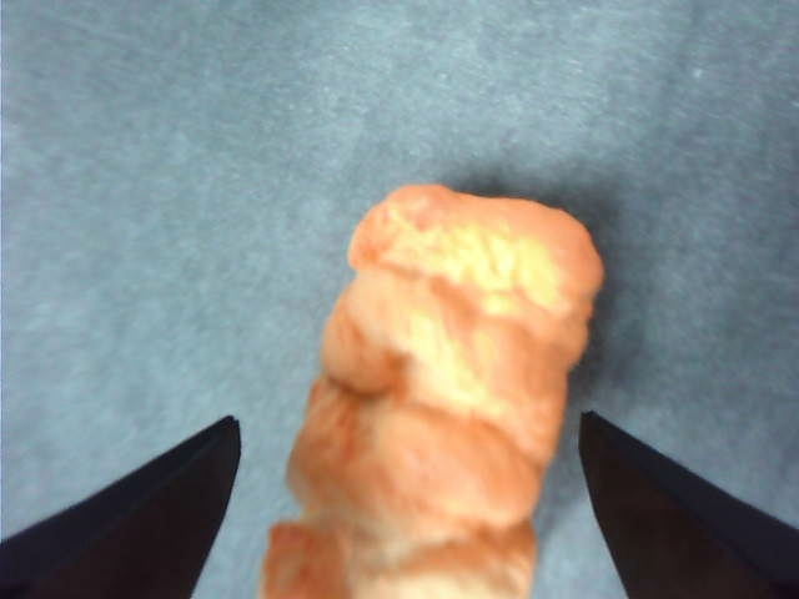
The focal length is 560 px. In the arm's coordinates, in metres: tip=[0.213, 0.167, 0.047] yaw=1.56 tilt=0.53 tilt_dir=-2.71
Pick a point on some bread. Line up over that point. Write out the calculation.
Bread: at (448, 374)
Where the gripper would land: (413, 432)
Offset right in the picture ~ 0.009 m
Offset up in the picture ~ 0.013 m
Picture right, in the arm's axes = (cos(yaw), sin(yaw)) = (cos(1.56), sin(1.56)) = (0.011, 1.000)
Picture up, in the arm's axes = (-sin(yaw), cos(yaw)) = (-1.000, 0.011)
Move = offset right * picture right + offset up * picture up = 0.009 * (0.011, 1.000) + 0.013 * (-1.000, 0.011) = (-0.013, 0.009) m
Target = tip + move = (0.213, 0.167) + (-0.013, 0.009) = (0.200, 0.176) m
Length of the move = sqrt((-0.013)**2 + 0.009**2) = 0.016 m
Lined up before the move (within 0.02 m)? 0.016 < 0.02, so yes
